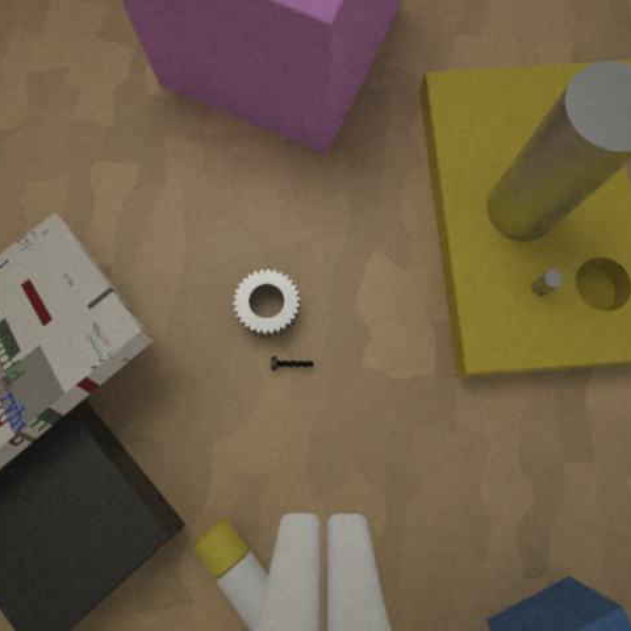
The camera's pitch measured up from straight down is 13 degrees.
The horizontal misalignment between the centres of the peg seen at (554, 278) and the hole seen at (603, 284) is 1 in.
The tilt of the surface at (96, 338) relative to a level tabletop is 26 degrees.
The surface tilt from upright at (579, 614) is 0 degrees.
